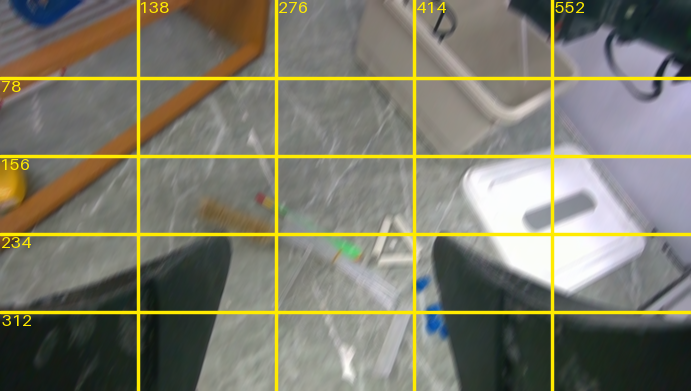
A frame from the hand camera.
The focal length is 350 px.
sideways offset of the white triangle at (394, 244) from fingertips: right 6.9 cm
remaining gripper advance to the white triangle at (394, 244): 15.9 cm
